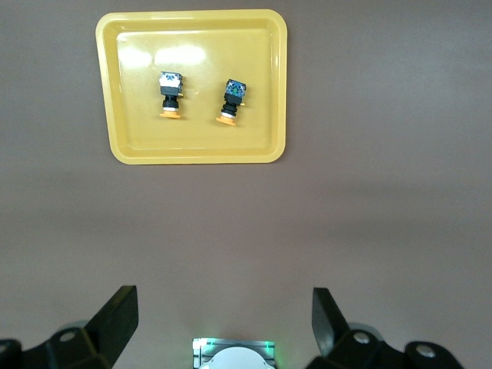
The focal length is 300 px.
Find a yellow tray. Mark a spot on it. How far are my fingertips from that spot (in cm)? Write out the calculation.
Where the fingertips would meet: pixel (228, 294), depth ~ 16.4 cm
Yellow tray: pixel (192, 157), depth ~ 57.5 cm
Forward = object depth - fingertip depth = 57.5 - 16.4 = 41.1 cm
Right of the fingertips ~ -9.6 cm
Down from the fingertips ~ -11.5 cm
Total distance = sqrt(forward**2 + right**2 + down**2) = sqrt(41.1**2 + (-9.6)**2 + (-11.5)**2) = 43.7 cm
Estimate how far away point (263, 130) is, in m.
0.582
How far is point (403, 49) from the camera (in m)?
0.538
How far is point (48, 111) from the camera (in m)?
0.579
